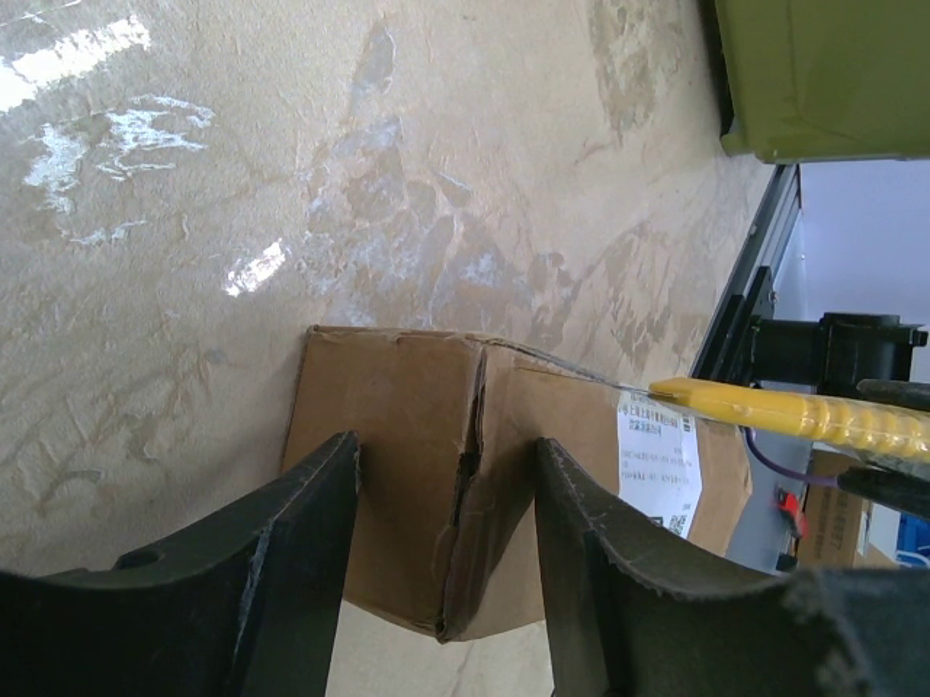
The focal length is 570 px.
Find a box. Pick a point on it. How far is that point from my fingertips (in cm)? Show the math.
Where the fingertips would meet: pixel (442, 446), depth ≈ 14.8 cm
Box: pixel (451, 410), depth ≈ 13.3 cm
Forward = object depth − fingertip depth = 13.3 − 14.8 = -1.5 cm
Right of the fingertips ≈ 0.3 cm
Down from the fingertips ≈ -1.1 cm
Straight-line distance = √(forward² + right² + down²) = √((-1.5)² + 0.3² + (-1.1)²) = 1.9 cm
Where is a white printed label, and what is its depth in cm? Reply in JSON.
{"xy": [660, 465], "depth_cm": 21.0}
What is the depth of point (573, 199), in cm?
29.3
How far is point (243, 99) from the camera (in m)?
0.15
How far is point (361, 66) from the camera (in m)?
0.18
